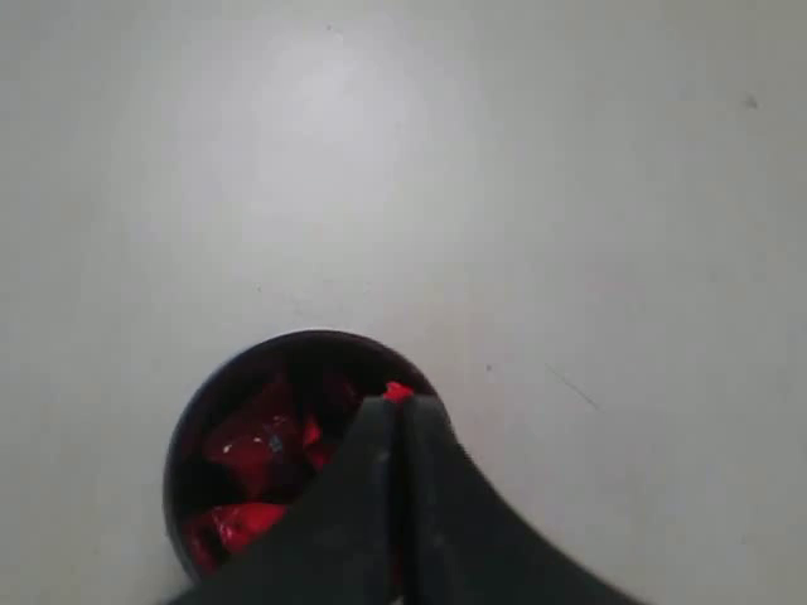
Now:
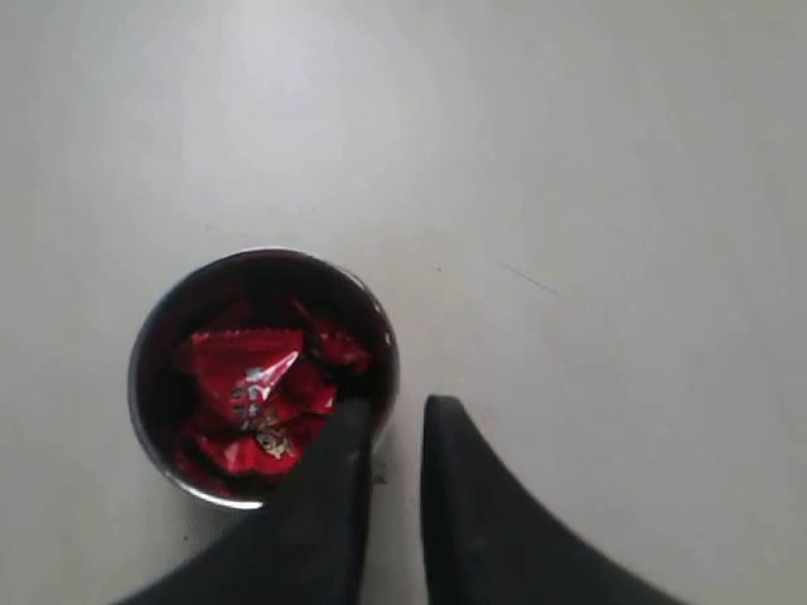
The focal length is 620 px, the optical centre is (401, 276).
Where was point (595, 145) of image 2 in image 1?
[662, 265]
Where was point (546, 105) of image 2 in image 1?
[615, 217]
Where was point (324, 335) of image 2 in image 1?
hidden
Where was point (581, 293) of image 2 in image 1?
[634, 417]
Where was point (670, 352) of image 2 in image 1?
[722, 497]
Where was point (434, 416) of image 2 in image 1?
on the gripper
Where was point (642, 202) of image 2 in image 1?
[705, 331]
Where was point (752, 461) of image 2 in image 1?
out of view
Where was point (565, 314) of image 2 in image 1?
[615, 438]
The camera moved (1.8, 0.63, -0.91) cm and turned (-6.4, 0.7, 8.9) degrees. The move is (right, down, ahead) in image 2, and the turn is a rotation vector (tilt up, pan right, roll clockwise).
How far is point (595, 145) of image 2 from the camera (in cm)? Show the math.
In image 1: (662, 265)
Lens distortion: small
Corrected for the turn = (662, 265) rotated by (6.4, -0.7, -8.9) degrees = (646, 156)
Disparity in x = 646 - 595 = 51 px
Pixels from centre = 646 - 401 = 245 px
Depth = (focal length * move right - pixels from centre * move ahead) / disparity = (620 * 1.8 - 245 * (-0.91)) / 51 = (1116 - (-222.95)) / 51 = 1338.95 / 51 = 26.3 cm
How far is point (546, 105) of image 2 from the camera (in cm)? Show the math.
In image 1: (615, 217)
Lens distortion: small
Corrected for the turn = (615, 217) rotated by (6.4, -0.7, -8.9) degrees = (593, 114)
Disparity in x = 593 - 546 = 47 px
Pixels from centre = 593 - 401 = 192 px
Depth = (focal length * move right - pixels from centre * move ahead) / disparity = (620 * 1.8 - 192 * (-0.91)) / 47 = (1116 - (-174.72)) / 47 = 1290.72 / 47 = 27.5 cm
